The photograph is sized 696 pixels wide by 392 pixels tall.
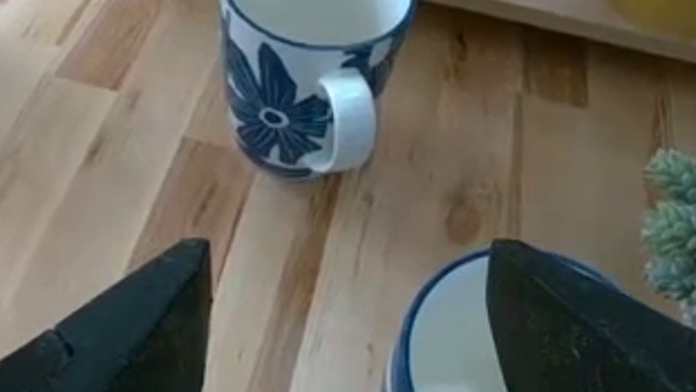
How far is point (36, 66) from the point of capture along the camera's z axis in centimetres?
39.7

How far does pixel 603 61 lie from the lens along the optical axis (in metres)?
0.469

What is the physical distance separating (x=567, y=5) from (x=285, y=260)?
22.4cm

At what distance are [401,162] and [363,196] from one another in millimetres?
32

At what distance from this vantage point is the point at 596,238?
1.283ft

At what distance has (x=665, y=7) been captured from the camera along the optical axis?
16.18 inches

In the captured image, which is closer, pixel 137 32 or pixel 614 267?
pixel 614 267

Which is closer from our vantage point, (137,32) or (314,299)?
(314,299)

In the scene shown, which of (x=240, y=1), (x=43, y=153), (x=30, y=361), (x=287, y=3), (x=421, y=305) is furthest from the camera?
(x=43, y=153)

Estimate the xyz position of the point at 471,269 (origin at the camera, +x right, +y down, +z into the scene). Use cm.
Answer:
(4.0, 2.4, 24.4)

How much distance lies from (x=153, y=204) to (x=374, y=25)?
0.141 meters

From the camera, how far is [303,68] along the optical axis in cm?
29.5

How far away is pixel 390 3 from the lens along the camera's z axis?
1.056 feet

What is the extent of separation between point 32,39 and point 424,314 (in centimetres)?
29.8

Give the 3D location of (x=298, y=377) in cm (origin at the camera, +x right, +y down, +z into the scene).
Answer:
(-2.3, 7.9, 32.4)

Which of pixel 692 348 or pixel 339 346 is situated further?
pixel 339 346

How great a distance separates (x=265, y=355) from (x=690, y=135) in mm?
287

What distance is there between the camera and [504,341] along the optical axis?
0.102 m

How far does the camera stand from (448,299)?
9.78 inches

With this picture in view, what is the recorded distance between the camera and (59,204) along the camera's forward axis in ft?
1.151

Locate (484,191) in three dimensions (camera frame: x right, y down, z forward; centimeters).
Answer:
(7.2, -0.3, 39.8)

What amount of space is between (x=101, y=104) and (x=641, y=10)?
1.016ft

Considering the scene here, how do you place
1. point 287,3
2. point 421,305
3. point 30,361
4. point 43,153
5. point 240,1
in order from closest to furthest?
point 30,361 → point 421,305 → point 240,1 → point 287,3 → point 43,153
